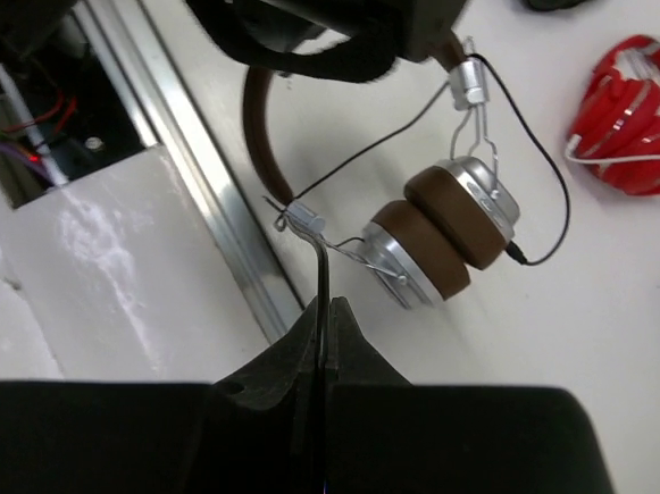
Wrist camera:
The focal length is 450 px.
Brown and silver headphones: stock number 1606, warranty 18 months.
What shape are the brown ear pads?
They are round, like thick discs.
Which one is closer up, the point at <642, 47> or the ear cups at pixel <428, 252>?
Going with the ear cups at pixel <428, 252>.
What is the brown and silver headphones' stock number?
1606
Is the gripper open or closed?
The gripper looks closed, with its dark jaws meeting in the middle.
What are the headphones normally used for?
They are normally used for listening to music or other audio.
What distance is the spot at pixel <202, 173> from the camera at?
Depth: 39.7cm.
